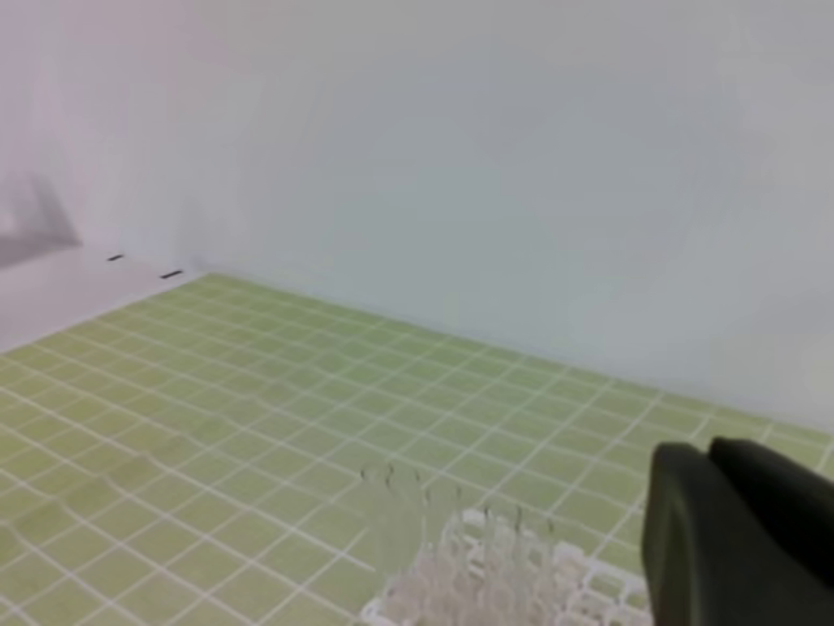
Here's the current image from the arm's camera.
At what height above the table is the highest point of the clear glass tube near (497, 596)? 6.1 cm
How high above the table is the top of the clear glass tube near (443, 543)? 6.5 cm
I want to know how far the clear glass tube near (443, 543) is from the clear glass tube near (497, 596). 4.7 cm
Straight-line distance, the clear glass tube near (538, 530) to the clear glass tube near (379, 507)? 11.7 cm
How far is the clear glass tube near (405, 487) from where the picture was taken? 61.4 cm
